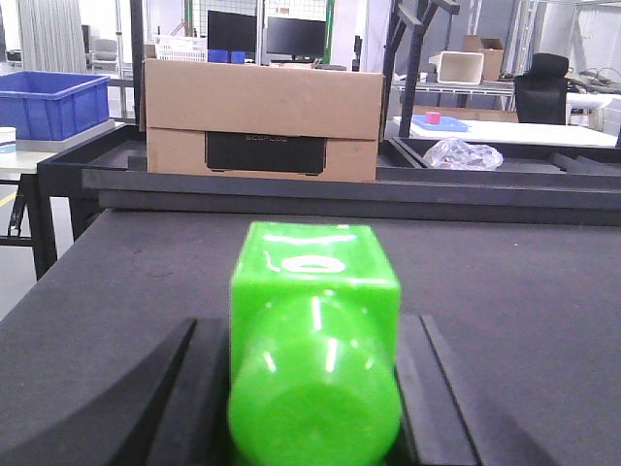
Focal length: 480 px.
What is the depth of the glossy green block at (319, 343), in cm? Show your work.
Real size ≈ 3.1 cm
Opposite edges: (229, 343), (395, 343)
Size in the image = 395 - 229 = 166 px
Distance = focal length * real size / size in the image = 480 * 3.1 / 166 = 9.0 cm
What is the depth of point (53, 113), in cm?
142.0
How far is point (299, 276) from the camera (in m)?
0.092
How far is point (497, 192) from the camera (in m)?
0.979
